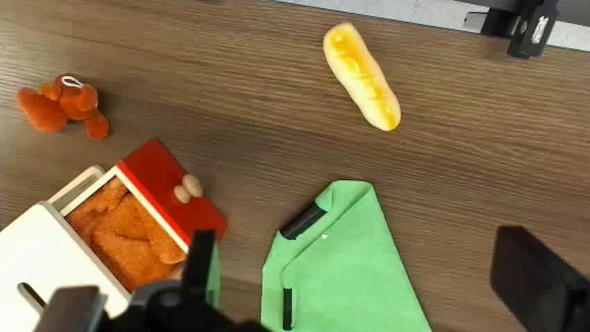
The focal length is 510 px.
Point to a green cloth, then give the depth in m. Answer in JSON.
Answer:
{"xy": [348, 272], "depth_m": 0.501}

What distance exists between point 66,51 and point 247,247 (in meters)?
0.256

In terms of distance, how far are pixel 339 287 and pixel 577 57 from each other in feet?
0.947

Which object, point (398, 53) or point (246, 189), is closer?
point (398, 53)

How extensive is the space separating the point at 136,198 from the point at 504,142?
12.77 inches

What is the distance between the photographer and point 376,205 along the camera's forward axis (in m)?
0.476

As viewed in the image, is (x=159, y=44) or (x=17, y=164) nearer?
(x=159, y=44)

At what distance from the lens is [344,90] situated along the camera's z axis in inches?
17.88

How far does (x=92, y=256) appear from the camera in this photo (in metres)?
0.423

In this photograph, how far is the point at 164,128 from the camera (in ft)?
1.598

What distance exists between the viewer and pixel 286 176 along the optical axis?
486 mm

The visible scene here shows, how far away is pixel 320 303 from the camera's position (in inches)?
20.30

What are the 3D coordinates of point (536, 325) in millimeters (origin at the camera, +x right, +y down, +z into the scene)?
(64, 42, 136)

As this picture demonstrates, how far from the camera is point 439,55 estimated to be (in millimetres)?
435

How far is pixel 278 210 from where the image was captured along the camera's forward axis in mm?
497

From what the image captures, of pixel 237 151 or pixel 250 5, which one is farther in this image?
pixel 237 151

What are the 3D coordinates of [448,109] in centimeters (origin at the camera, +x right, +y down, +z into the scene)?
(13.1, -4.8, 44.8)

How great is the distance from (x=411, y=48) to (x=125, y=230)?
11.62 inches
